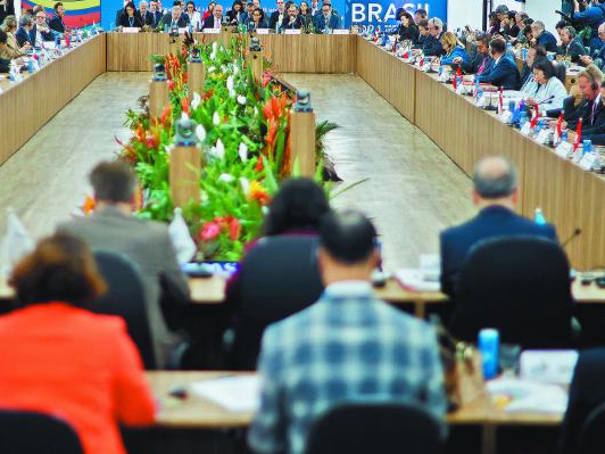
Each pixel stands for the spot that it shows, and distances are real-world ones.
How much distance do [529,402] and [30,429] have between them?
147 cm

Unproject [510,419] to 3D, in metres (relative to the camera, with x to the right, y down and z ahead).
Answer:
(0.51, 0.47, 3.32)

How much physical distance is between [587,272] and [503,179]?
3.32ft

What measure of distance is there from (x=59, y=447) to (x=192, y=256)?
2.74 meters

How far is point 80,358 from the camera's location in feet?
9.08

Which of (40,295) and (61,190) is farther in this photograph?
(61,190)

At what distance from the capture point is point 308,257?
406cm

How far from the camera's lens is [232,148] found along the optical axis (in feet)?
24.1

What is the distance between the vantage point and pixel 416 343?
2588mm

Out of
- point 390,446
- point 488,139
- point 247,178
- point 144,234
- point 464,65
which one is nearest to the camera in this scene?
point 390,446

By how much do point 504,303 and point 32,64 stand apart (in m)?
9.59

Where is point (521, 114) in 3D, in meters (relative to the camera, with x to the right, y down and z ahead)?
(1.50, -0.77, 9.28)

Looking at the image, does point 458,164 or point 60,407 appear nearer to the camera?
point 60,407

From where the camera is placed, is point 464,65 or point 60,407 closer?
point 60,407

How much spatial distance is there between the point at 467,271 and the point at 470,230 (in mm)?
184

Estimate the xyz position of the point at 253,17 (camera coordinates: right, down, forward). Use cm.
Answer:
(-74, -313, 1997)

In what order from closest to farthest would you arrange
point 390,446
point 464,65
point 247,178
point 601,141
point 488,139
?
1. point 390,446
2. point 247,178
3. point 601,141
4. point 488,139
5. point 464,65

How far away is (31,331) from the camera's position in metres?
2.78

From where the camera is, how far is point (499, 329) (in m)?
4.32

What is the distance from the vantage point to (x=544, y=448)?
412 centimetres

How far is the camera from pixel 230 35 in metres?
18.1

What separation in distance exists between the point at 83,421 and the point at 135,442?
65 cm

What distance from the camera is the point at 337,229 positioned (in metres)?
2.67
